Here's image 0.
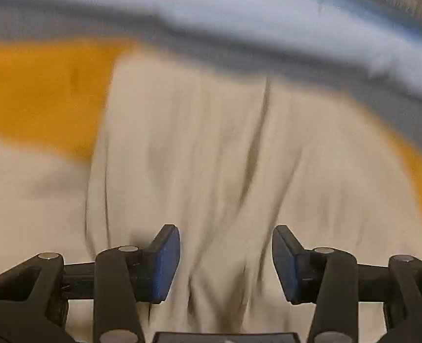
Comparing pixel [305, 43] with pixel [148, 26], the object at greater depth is pixel [305, 43].
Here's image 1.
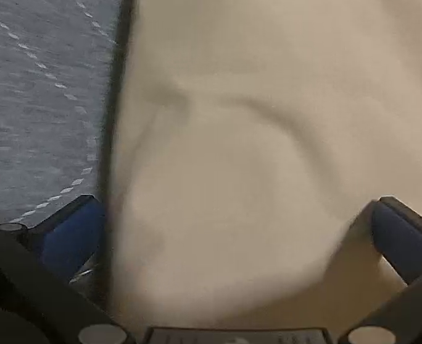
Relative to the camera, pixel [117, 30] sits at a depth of 17.1 centimeters.
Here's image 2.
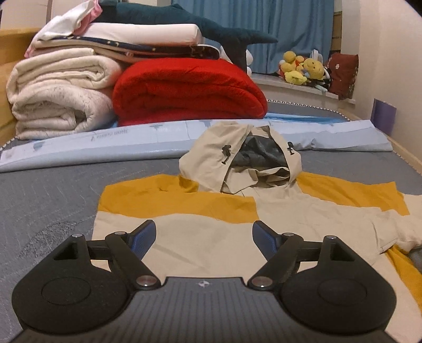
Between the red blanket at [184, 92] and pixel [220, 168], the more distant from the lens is the red blanket at [184, 92].
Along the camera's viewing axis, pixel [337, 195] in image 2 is 39.1 centimeters out.
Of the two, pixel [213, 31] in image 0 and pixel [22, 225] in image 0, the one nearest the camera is pixel [22, 225] in image 0.
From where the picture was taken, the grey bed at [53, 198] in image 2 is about 34.6 centimeters away.
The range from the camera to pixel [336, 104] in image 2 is 113.2 centimeters.
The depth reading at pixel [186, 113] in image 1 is 14.7 centimeters.
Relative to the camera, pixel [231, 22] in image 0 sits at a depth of 43.4 centimeters.
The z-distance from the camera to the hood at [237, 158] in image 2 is 42.9 centimeters.
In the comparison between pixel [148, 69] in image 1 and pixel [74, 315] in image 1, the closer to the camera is pixel [74, 315] in image 1.
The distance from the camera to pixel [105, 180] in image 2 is 41.9 centimeters.
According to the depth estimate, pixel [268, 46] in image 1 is 15.0 centimeters from the camera.
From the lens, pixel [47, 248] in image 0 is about 18.7 centimeters away.
